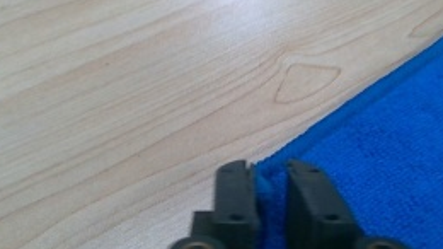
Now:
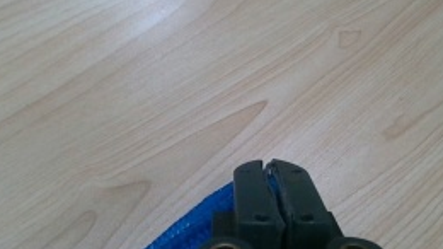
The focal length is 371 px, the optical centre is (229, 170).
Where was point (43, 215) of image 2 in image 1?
out of view
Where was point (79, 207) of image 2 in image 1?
out of view
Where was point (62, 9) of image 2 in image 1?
out of view
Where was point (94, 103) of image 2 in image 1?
out of view
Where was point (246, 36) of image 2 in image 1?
out of view
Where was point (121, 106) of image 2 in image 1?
out of view
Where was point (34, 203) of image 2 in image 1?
out of view
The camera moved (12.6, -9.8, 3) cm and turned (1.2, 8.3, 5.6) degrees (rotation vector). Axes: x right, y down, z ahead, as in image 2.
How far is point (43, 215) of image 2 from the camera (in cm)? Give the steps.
In image 1: out of view, so can't triangulate
Depth by eye ≈ 14.7 cm
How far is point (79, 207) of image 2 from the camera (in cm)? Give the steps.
In image 1: out of view, so can't triangulate
Depth by eye ≈ 15.1 cm
